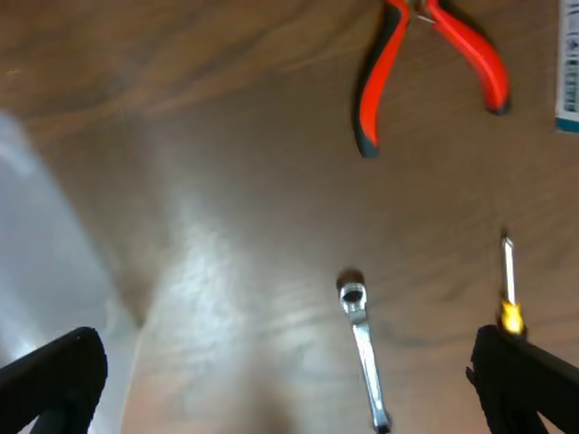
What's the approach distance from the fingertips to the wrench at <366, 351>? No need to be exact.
15 cm along the approach axis.
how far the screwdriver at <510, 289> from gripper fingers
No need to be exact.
24 cm in a straight line.
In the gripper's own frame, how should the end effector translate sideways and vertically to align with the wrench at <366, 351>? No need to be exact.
Shift 6 cm to the right and 14 cm down.
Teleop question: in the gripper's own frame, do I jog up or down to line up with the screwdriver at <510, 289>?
Move the gripper down.
